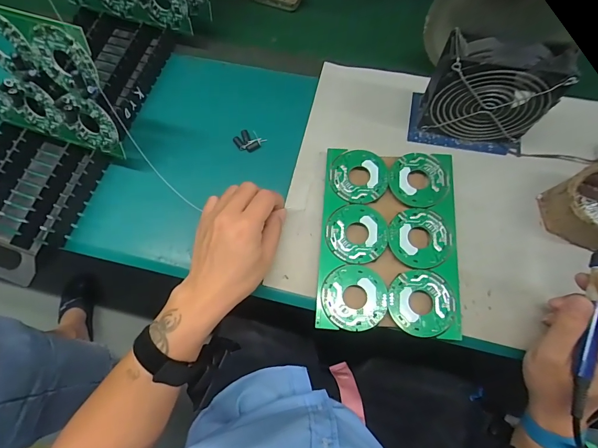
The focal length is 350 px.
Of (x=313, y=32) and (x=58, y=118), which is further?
(x=313, y=32)

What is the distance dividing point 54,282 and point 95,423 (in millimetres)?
1023

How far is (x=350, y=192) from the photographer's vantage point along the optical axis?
16.34 inches

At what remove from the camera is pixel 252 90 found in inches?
19.14

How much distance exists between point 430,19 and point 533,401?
0.42 meters

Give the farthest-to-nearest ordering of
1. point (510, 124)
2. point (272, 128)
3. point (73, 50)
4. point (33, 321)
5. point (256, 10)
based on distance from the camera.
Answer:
point (33, 321), point (256, 10), point (272, 128), point (510, 124), point (73, 50)

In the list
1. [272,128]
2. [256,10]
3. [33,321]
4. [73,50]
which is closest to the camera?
[73,50]

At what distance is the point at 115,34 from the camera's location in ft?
1.69

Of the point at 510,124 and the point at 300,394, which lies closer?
the point at 510,124

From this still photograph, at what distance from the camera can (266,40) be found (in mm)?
511

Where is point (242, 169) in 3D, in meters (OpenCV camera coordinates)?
(-0.071, -0.069, 0.448)

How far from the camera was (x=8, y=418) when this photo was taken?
1.431ft

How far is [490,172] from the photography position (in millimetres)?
420

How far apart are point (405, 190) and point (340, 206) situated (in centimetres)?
7.8

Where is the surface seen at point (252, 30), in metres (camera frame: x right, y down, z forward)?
(-0.067, -0.283, 0.517)

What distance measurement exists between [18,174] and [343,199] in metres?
0.41

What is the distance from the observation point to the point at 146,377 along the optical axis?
12.93 inches

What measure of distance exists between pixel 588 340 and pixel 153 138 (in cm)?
50.7

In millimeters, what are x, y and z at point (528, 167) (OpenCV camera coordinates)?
(258, -63, 398)

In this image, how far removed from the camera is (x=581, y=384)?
0.30m

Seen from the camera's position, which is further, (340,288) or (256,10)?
(256,10)

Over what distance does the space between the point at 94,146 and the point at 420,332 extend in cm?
42.6

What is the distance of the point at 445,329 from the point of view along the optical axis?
0.36 meters
